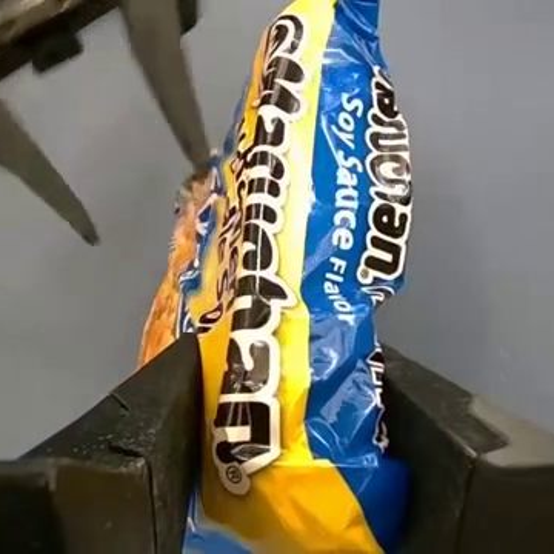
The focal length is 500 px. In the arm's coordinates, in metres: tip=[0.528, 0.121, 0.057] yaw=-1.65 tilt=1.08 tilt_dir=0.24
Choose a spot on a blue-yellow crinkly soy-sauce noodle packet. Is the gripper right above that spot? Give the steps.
Blue-yellow crinkly soy-sauce noodle packet: at (297, 263)
Where the gripper would land: (288, 362)
Offset right in the image ≈ 0.015 m
Offset up in the image ≈ 0.001 m
Image right, in the arm's axes = (cos(yaw), sin(yaw)) = (cos(-1.65), sin(-1.65)) = (-0.079, -0.997)
Image up, in the arm's axes = (-sin(yaw), cos(yaw)) = (0.997, -0.079)
Move = offset right × image right + offset up × image up = 0.015 × (-0.079, -0.997) + 0.001 × (0.997, -0.079) = (0.000, -0.015) m
Goal = tip + move = (0.528, 0.121) + (0.000, -0.015) = (0.528, 0.106) m
Length of the move = √(0.000² + (-0.015)²) = 0.015 m
Lined up (within 0.02 m)? 0.015 < 0.02, so yes
